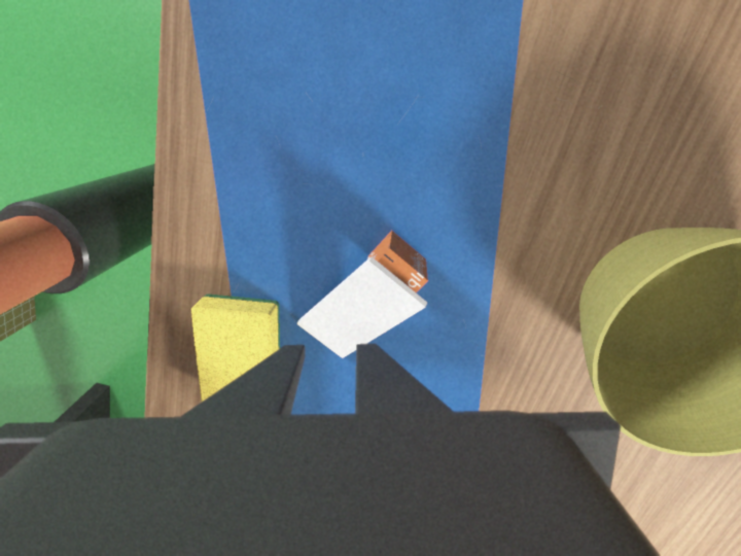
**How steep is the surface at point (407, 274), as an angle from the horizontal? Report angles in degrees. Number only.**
0

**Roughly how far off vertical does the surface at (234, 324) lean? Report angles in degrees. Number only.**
90

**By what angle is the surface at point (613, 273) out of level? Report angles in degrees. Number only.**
76

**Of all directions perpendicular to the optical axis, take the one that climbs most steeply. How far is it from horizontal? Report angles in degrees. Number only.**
23

